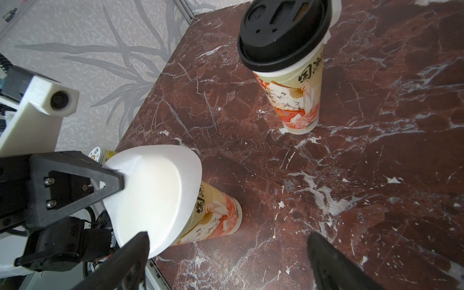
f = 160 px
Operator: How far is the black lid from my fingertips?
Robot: 0.156 m
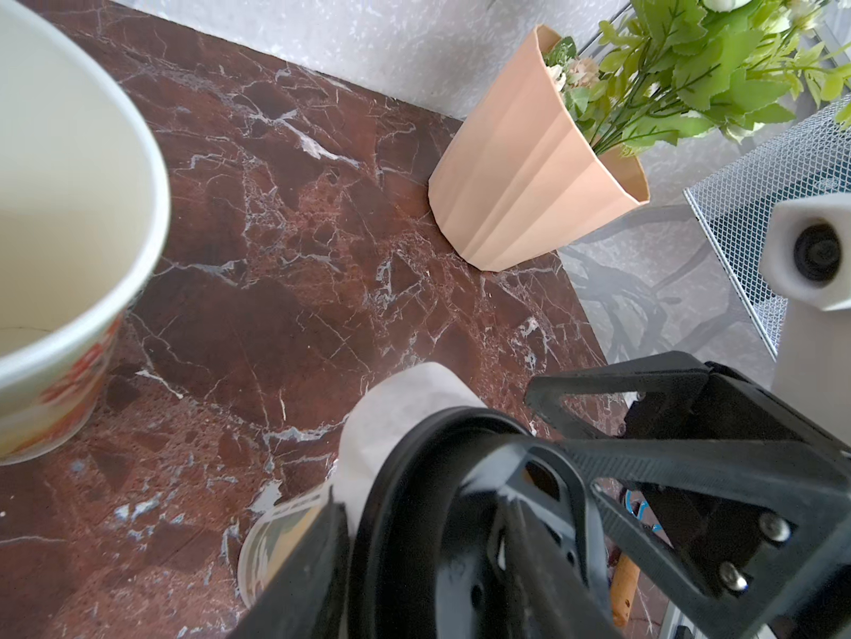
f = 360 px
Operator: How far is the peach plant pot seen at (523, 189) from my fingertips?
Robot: 0.313 m
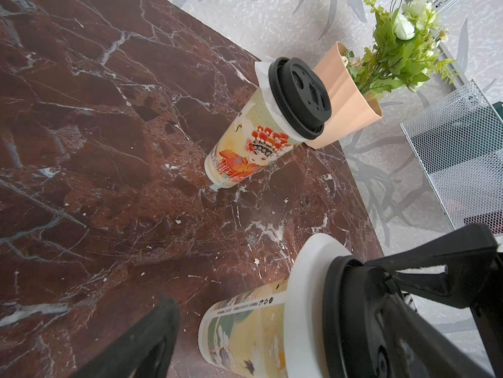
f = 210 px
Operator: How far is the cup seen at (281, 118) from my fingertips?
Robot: 0.170 m
